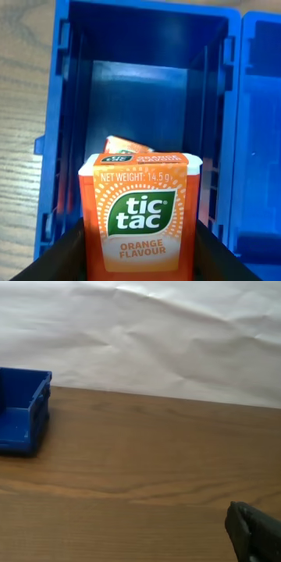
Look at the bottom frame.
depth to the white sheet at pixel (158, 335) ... 51cm
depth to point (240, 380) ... 56cm
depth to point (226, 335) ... 51cm
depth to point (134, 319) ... 50cm
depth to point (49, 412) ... 44cm
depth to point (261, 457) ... 43cm
